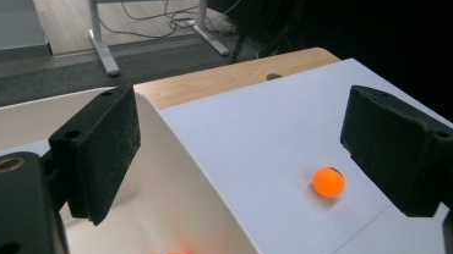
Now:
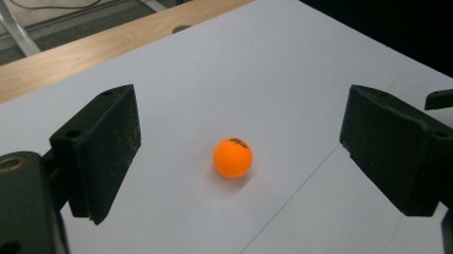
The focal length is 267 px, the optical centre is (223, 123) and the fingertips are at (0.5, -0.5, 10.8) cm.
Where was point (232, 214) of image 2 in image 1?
[326, 223]
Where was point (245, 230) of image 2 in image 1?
[337, 237]
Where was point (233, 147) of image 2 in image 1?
[331, 173]
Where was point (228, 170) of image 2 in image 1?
[327, 190]
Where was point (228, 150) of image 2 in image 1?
[327, 175]
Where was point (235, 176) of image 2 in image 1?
[331, 196]
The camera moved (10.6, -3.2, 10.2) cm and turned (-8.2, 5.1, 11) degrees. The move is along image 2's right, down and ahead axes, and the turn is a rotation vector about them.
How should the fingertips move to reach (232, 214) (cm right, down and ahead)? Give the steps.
Same point in image 1: (326, 223)
Lens distortion: small
Without the rotation = (326, 223) rotated by (8.2, -5.1, -11) degrees = (309, 162)
Parallax in x = 309 − 232 = 77 px
Pixels from centre = 309 − 223 = 86 px
Depth = (focal length × move right − pixels from centre × move ahead) / parallax = (267 × 10.6 − 86 × 10.2) / 77 = (2830.2 − 877.2) / 77 = 1953 / 77 = 25.4 cm
Right of the camera = (x − centre x) × depth / focal length = (232 − 223) × 25.4 / 267 = 0.9 cm
Down from the camera = (y − centre y) × depth / focal length = (214 − 123) × 25.4 / 267 = 8.7 cm
From the fingertips = (right, down, depth) − fingertips = (0.9, 8.7, 25.4) − (0.5, -0.5, 10.8) = (0.4, 9.2, 14.6) cm
Between the fingers? no
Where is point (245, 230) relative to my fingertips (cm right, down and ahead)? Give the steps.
Same point in image 1: (337, 237)
Lens distortion: small
Without the rotation = (337, 237) rotated by (8.2, -5.1, -11) degrees = (320, 172)
Parallax in x = 320 − 245 = 75 px
Pixels from centre = 320 − 223 = 97 px
Depth = (focal length × move right − pixels from centre × move ahead) / parallax = (267 × 10.6 − 97 × 10.2) / 75 = (2830.2 − 989.4) / 75 = 1840.8 / 75 = 24.5 cm
Right of the camera = (x − centre x) × depth / focal length = (245 − 223) × 24.5 / 267 = 2.0 cm
Down from the camera = (y − centre y) × depth / focal length = (230 − 123) × 24.5 / 267 = 9.8 cm
From the fingertips = (right, down, depth) − fingertips = (2.0, 9.8, 24.5) − (0.5, -0.5, 10.8) = (1.5, 10.3, 13.7) cm
Between the fingers? no
